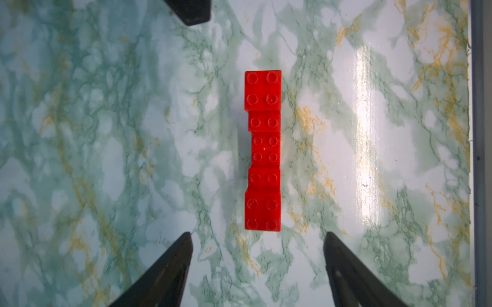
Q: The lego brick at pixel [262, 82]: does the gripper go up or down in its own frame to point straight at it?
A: up
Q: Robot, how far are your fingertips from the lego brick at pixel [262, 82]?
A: 109 mm
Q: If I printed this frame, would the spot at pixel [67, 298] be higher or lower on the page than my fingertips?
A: lower
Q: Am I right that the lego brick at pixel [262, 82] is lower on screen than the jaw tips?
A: no
